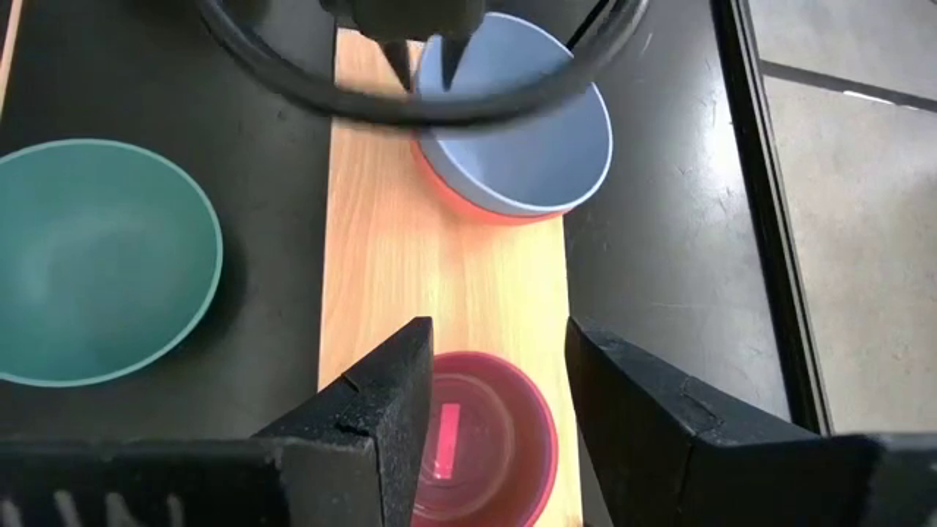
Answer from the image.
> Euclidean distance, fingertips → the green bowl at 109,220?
35.4 cm
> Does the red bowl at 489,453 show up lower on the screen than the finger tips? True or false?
true
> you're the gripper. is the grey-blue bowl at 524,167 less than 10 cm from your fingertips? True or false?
false
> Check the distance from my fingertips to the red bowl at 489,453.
24.4 cm
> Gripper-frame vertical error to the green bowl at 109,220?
down 3.6 cm
